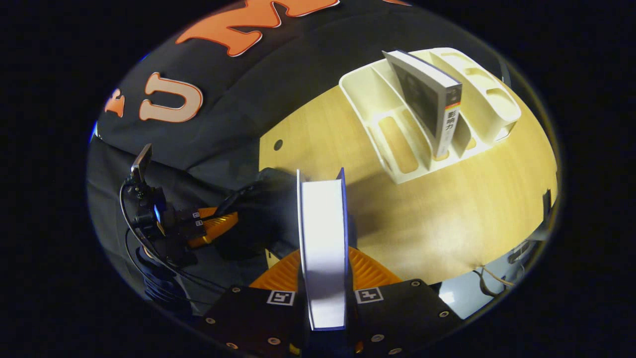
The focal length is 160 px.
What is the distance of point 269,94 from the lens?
49.1 cm

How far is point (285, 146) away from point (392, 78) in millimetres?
490

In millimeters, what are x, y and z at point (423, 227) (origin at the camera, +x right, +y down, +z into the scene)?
(227, 109, 279)

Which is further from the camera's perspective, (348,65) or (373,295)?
(348,65)

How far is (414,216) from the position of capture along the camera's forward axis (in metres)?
0.298

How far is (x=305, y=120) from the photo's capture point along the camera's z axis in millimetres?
591

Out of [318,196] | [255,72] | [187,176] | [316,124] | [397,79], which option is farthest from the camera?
[187,176]

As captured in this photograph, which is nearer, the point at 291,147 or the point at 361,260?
the point at 361,260

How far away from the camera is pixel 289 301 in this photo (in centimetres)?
5.5

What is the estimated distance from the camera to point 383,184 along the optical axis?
360 millimetres

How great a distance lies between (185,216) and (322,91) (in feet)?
2.146

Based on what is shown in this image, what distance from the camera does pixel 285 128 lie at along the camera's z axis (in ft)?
2.156

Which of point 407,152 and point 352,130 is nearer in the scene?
point 407,152

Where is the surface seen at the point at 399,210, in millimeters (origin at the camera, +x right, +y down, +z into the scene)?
(183, 68, 323)

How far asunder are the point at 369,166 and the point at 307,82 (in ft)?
1.360

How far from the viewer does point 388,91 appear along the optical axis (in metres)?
0.308

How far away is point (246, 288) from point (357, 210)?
354 millimetres

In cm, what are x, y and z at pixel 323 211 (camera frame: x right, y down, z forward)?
(0.3, 2.0, 9.9)

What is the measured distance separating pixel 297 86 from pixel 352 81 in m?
0.299

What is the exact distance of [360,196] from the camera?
39.0 cm

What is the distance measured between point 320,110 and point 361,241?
1.718 ft

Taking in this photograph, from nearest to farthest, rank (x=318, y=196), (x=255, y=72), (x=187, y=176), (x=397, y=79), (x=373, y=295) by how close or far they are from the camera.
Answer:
(x=373, y=295)
(x=318, y=196)
(x=397, y=79)
(x=255, y=72)
(x=187, y=176)

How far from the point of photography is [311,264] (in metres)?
0.094
